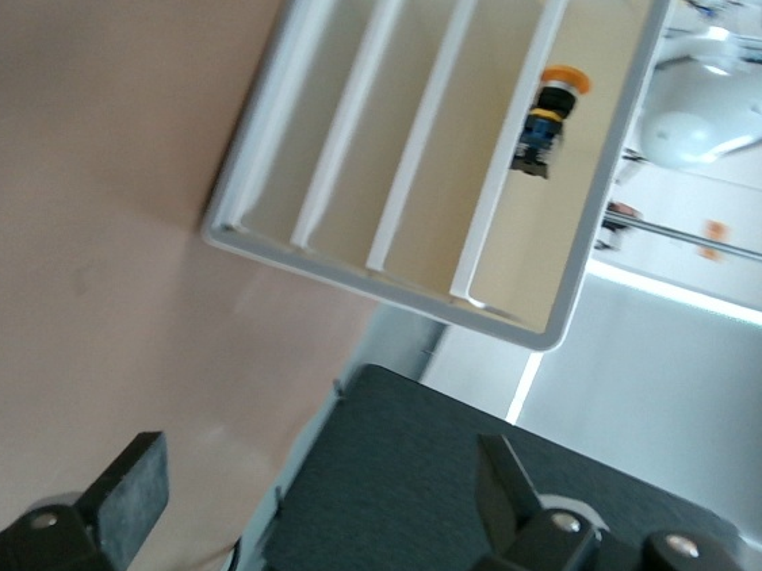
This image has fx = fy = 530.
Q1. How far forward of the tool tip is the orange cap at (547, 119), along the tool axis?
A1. 22.8 cm

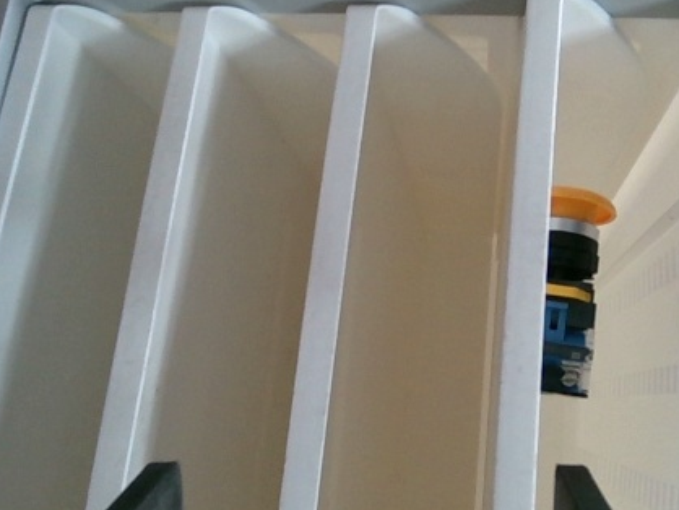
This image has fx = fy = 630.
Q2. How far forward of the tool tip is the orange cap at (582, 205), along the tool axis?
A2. 7.7 cm

